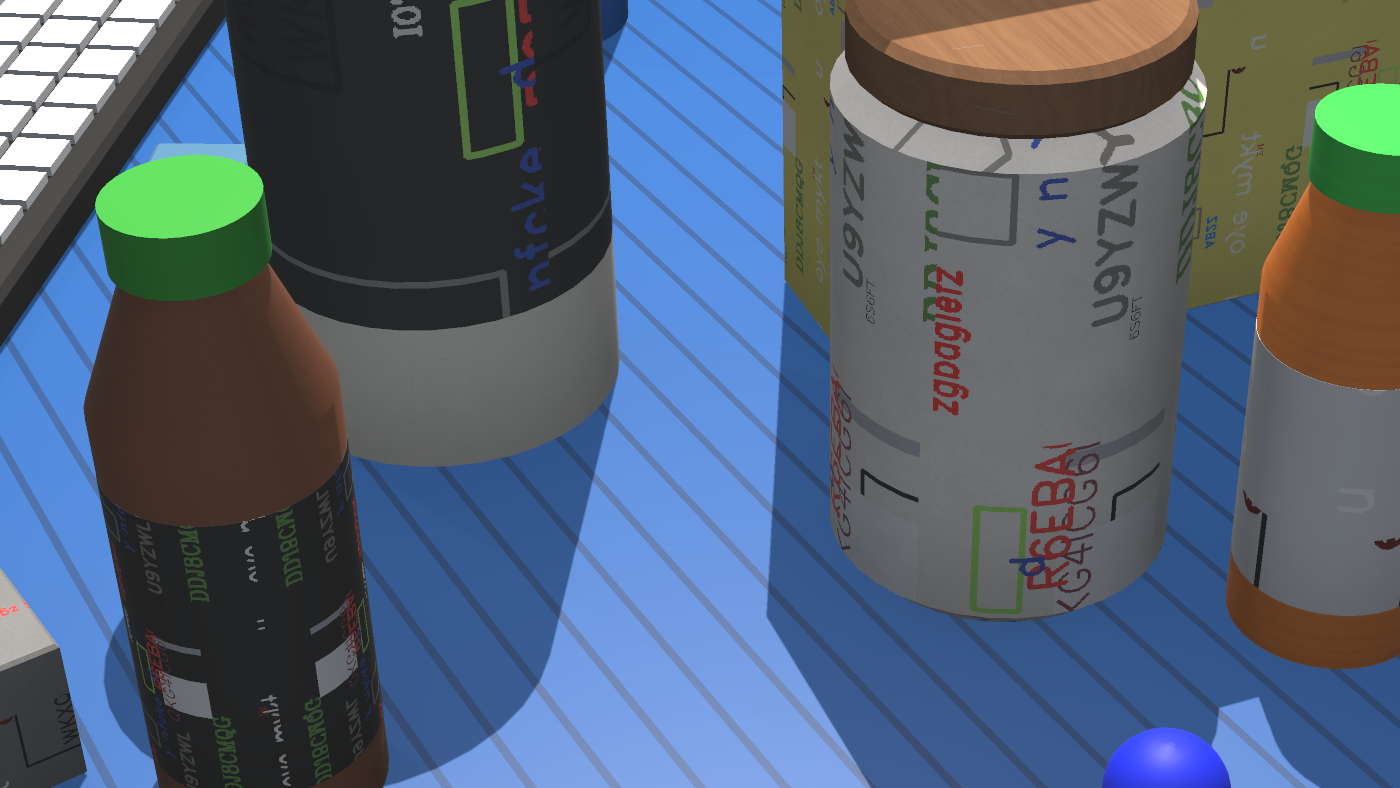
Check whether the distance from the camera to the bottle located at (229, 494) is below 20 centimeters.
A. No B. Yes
A.
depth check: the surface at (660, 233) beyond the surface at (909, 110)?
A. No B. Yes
B.
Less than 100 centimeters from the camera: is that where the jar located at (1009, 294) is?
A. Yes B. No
A.
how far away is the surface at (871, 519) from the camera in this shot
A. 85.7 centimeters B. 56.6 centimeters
B.
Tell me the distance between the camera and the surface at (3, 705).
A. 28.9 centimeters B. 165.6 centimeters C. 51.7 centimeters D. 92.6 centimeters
C.
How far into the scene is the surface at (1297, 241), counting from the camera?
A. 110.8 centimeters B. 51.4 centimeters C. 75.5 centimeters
B.
